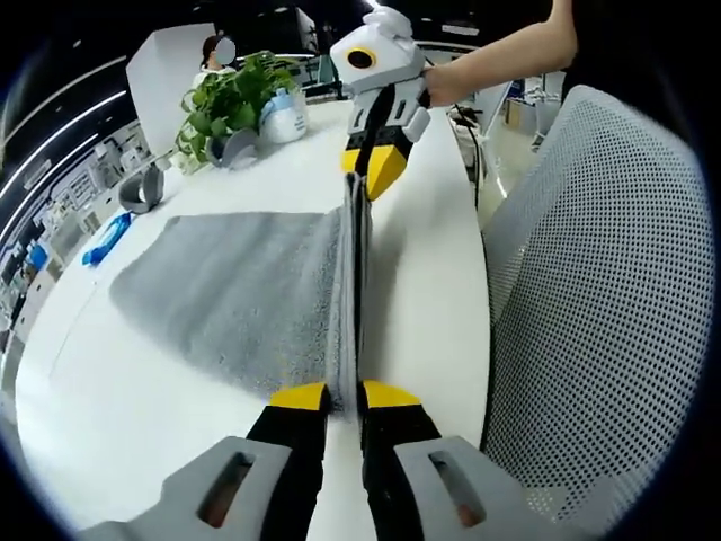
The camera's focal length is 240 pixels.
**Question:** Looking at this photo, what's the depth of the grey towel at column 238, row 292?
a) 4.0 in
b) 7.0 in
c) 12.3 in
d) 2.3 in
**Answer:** b

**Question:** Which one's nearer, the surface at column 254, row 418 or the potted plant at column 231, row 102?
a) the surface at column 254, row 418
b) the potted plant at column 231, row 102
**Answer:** a

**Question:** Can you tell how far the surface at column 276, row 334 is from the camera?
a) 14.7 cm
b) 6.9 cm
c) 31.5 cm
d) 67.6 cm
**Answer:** a

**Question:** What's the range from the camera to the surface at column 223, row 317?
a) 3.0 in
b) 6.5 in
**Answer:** b

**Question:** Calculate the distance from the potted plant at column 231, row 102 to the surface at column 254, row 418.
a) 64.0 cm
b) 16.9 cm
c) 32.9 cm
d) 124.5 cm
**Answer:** a

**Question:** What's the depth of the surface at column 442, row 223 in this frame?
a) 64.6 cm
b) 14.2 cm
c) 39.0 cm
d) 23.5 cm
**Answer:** d

